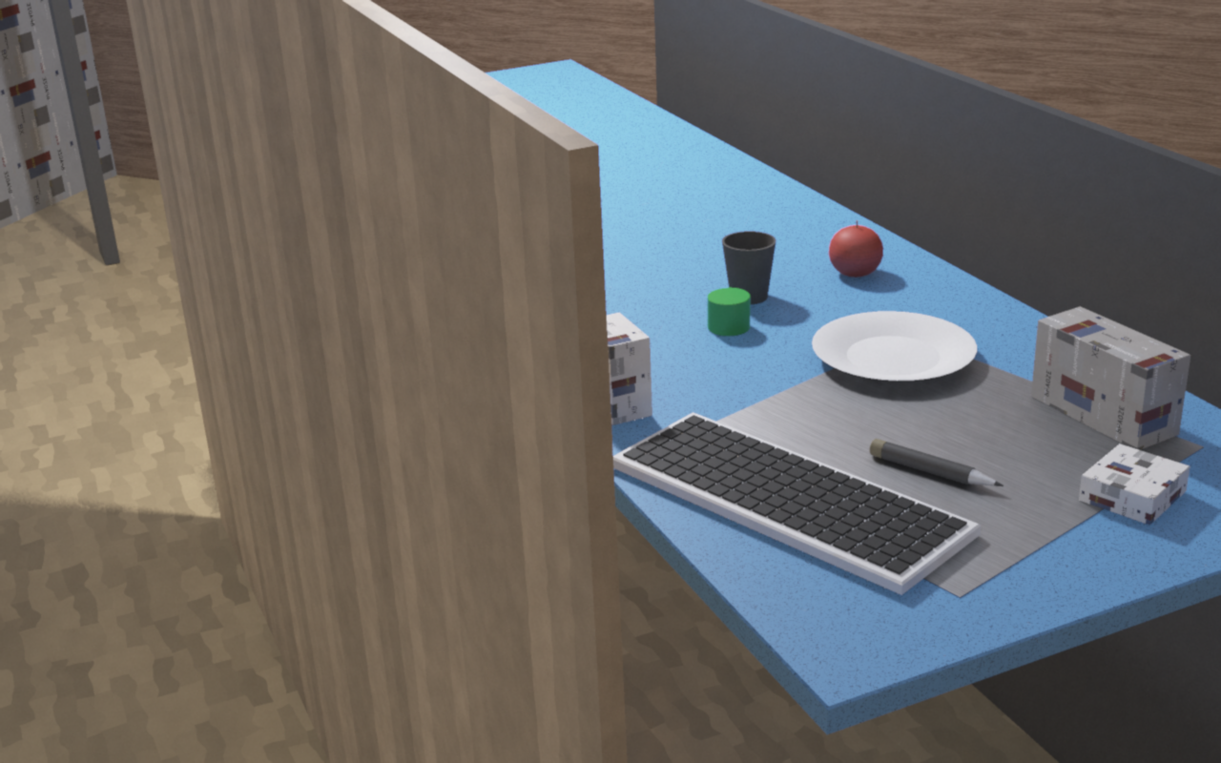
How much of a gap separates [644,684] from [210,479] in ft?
3.99

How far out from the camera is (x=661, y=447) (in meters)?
1.57

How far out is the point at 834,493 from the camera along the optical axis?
1.47 m

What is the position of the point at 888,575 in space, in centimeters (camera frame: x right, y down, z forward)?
(24.8, 17.3, 134.6)

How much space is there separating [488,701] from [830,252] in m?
0.85

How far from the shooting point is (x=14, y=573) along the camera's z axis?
3.02m

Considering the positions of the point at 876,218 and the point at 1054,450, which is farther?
the point at 876,218

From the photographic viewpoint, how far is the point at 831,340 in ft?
5.88

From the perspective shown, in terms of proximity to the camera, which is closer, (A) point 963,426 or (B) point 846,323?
(A) point 963,426

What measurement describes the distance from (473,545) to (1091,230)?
112.0 cm

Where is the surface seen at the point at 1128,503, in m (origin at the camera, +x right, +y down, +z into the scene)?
(0.492, 0.115, 1.434)

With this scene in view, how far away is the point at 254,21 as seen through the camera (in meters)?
1.68

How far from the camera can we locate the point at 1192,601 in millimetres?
1357

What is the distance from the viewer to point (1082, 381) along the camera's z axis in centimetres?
159.5

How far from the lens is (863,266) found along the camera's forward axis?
6.445ft

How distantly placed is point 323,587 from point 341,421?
1.539 ft

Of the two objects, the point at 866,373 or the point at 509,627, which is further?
the point at 866,373

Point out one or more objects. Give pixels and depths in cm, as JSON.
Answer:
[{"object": "box", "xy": [1109, 377], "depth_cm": 155.8}, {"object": "marker", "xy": [930, 463], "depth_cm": 152.0}]
